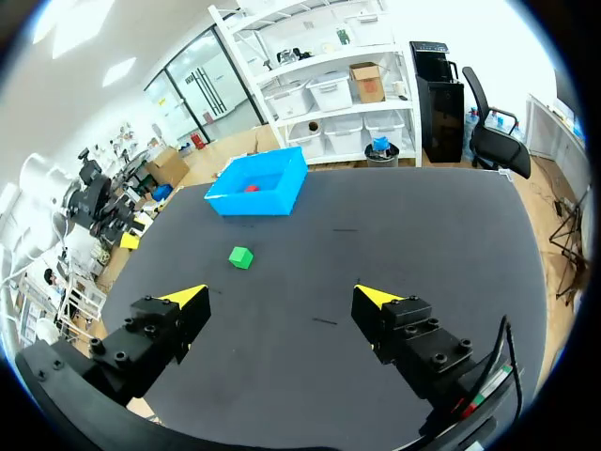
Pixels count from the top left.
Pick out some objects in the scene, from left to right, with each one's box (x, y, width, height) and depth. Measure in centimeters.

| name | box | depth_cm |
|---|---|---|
| brown cardboard box | [145, 148, 45, 40] | 296.1 |
| blue box | [205, 147, 103, 68] | 53.2 |
| green cube | [229, 246, 25, 24] | 35.2 |
| white plastic storage bin | [265, 81, 49, 38] | 124.3 |
| white metal shelf | [275, 99, 138, 28] | 126.9 |
| white plastic storage bin | [288, 121, 37, 39] | 151.7 |
| white plastic storage bin | [307, 71, 45, 41] | 108.3 |
| white plastic storage bin | [324, 114, 39, 40] | 135.3 |
| brown cardboard box | [350, 62, 35, 41] | 93.5 |
| white plastic storage bin | [364, 110, 41, 40] | 125.2 |
| trash can | [364, 144, 35, 23] | 123.5 |

